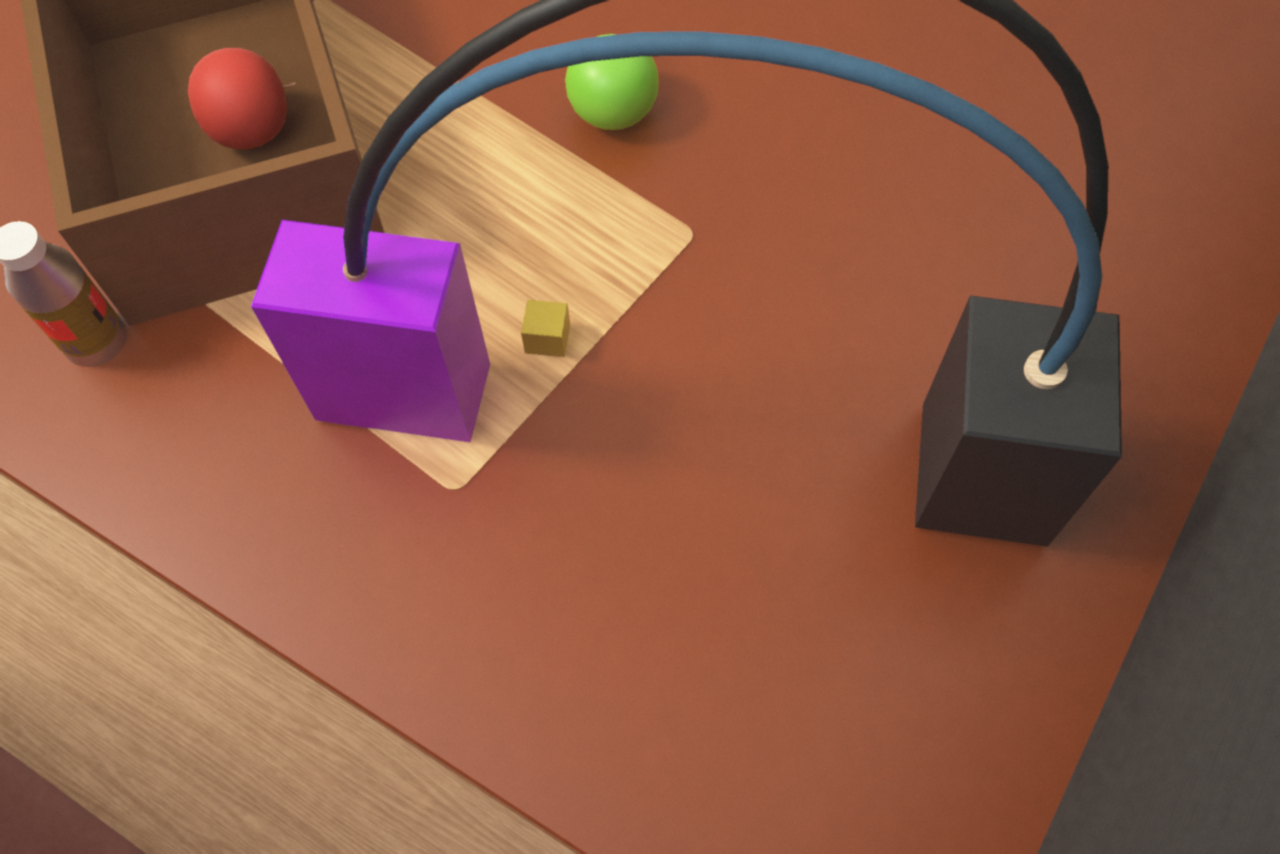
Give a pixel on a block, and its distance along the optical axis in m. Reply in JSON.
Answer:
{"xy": [545, 328], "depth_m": 0.852}

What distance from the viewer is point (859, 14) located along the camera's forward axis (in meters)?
1.025

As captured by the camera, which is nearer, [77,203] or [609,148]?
[77,203]

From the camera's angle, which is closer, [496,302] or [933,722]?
[933,722]

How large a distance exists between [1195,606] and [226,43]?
2.813 feet

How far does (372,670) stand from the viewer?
2.543 feet

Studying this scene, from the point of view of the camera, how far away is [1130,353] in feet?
2.865

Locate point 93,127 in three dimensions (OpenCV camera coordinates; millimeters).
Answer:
(-425, -233, 930)

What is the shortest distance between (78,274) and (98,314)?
0.039m

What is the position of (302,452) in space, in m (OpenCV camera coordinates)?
(-0.239, 0.018, 0.845)

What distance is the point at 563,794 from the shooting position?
29.09 inches

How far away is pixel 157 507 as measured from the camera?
0.828 meters

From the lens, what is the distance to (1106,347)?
0.705 m

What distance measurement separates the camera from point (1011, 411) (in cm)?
68.7

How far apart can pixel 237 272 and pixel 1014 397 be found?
1.822 ft

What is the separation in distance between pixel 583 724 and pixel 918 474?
285 mm

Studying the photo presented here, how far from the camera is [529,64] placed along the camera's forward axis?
58.8cm

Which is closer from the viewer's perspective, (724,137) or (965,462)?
(965,462)
